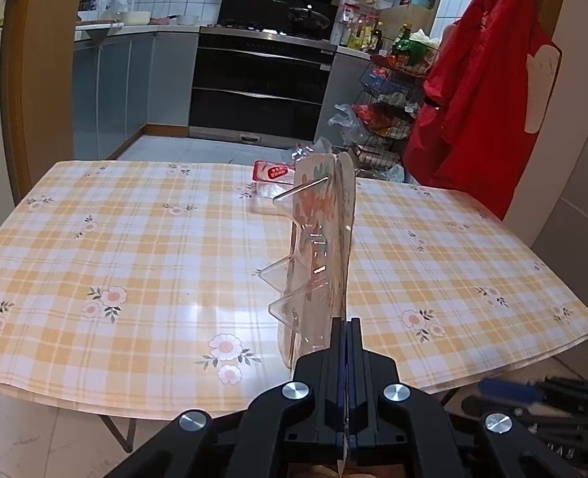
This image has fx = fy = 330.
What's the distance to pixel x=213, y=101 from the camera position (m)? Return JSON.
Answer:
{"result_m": 2.092}
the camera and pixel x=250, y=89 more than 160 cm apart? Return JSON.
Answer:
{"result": true}
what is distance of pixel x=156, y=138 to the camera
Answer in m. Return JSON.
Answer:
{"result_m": 2.123}
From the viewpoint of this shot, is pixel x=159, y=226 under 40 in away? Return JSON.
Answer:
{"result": true}
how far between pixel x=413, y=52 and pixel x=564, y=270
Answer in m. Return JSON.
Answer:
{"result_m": 1.231}
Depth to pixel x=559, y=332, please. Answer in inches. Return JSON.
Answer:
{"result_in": 18.1}
